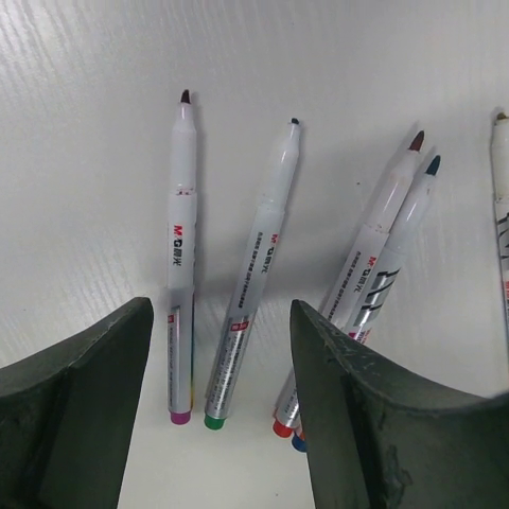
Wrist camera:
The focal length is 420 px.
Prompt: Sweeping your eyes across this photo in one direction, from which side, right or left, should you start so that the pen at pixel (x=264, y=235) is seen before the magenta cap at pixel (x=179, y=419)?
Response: right

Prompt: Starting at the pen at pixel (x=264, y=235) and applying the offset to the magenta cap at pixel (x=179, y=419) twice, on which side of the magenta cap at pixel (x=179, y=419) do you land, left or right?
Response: left

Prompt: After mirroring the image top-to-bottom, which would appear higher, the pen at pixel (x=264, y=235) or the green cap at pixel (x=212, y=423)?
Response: the green cap

